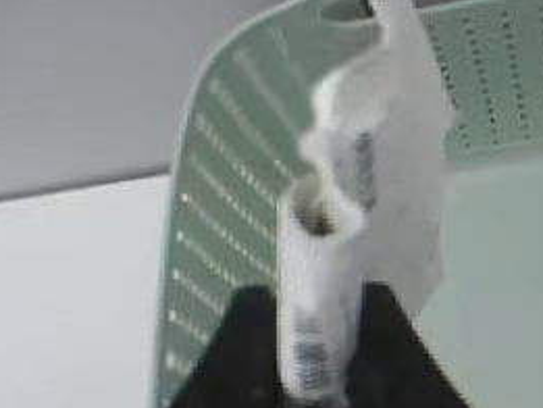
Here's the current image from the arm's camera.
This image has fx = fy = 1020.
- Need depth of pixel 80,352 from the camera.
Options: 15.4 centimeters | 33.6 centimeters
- 33.6 centimeters
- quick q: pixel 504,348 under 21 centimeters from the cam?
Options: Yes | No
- No
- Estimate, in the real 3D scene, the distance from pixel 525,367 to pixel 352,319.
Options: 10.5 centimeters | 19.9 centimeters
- 19.9 centimeters
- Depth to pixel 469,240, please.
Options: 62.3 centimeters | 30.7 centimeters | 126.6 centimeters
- 30.7 centimeters
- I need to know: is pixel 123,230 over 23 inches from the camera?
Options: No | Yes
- No
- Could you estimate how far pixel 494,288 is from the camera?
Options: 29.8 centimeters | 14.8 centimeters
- 29.8 centimeters
